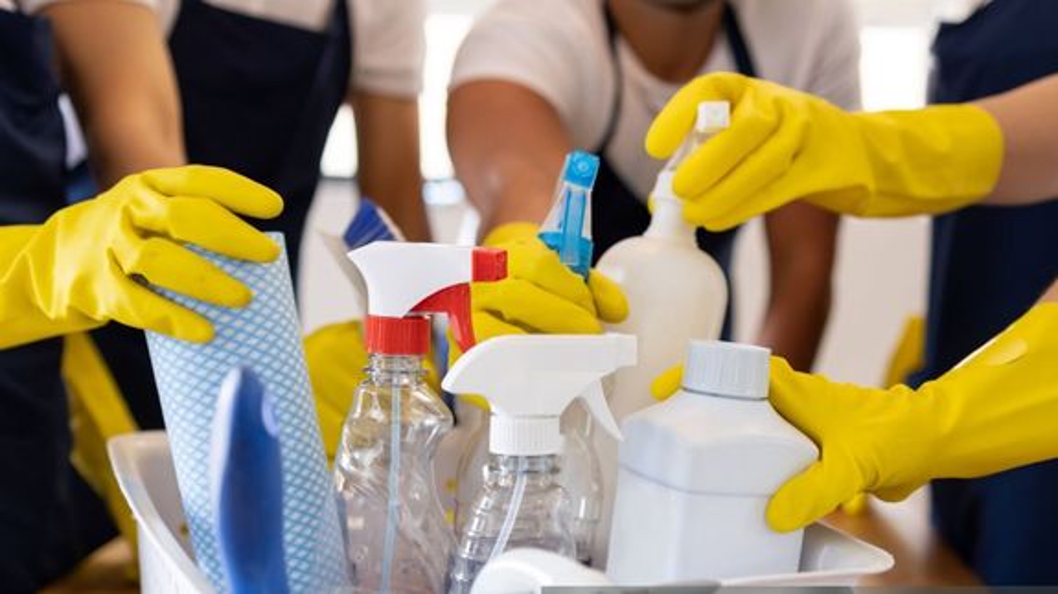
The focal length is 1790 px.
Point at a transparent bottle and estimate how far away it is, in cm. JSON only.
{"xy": [569, 479], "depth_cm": 100.3}
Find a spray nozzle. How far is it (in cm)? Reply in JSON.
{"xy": [540, 385], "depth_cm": 87.7}
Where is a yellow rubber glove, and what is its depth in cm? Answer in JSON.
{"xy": [823, 155], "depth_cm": 119.8}
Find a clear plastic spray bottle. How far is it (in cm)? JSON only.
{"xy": [575, 420], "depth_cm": 101.6}
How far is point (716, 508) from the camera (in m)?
0.904
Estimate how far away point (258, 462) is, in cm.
81.7
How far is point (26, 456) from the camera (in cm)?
126.8
